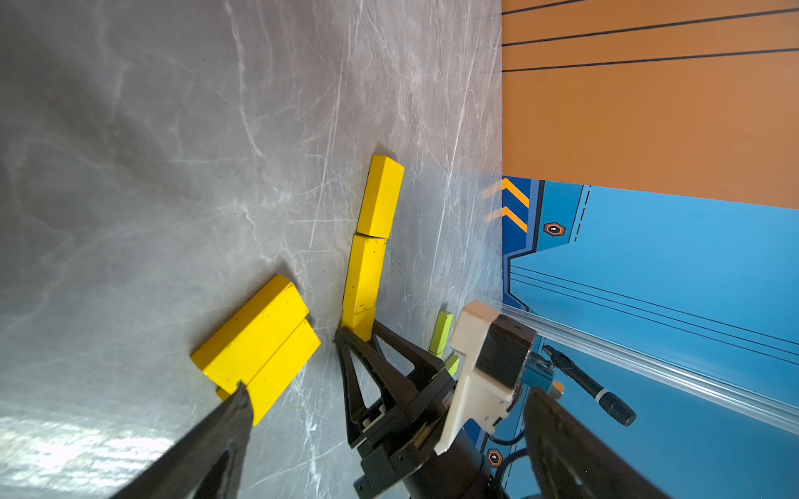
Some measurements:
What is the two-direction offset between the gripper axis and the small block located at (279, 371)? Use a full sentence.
To line the gripper up with the small block located at (279, 371) in its own frame, it should move 7 cm to the left and 6 cm down.
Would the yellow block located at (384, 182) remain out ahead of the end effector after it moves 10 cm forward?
yes
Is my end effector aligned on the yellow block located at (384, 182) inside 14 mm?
no
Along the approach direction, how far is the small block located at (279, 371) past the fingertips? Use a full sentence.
The remaining forward travel before the fingers are even with the small block located at (279, 371) is 6 cm.
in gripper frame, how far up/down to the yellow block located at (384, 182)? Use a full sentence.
The TCP, moving up or down in the end effector's frame to center on the yellow block located at (384, 182), needs to go 3 cm up.
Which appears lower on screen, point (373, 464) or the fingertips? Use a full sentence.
Point (373, 464) is lower in the image.
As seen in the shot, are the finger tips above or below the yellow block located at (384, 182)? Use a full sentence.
The finger tips appear below the yellow block located at (384, 182) in the shot.
